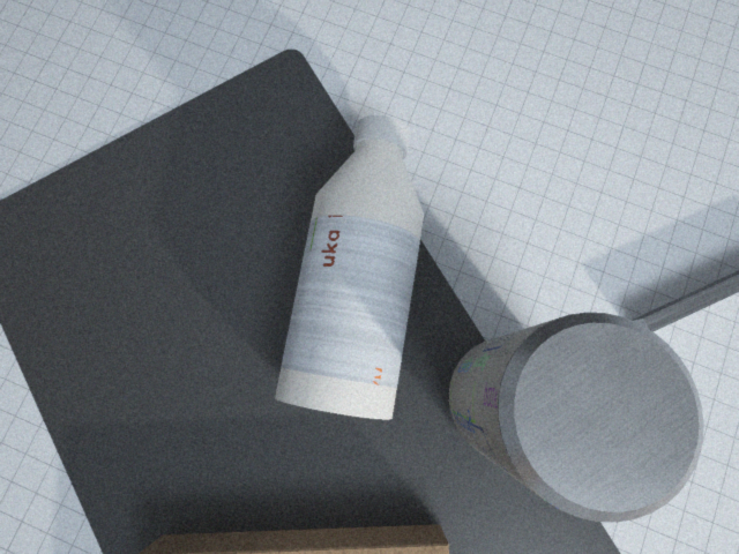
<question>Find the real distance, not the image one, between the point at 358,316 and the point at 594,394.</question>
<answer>0.105 meters</answer>
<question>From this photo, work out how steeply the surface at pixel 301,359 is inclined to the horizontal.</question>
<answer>35°</answer>
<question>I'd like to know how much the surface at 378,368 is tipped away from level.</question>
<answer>40°</answer>
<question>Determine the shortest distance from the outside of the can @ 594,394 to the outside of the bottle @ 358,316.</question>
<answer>0.029 meters</answer>
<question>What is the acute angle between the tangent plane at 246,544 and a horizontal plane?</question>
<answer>90°</answer>
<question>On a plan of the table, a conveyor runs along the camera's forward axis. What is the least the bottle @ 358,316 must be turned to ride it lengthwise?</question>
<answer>13°</answer>
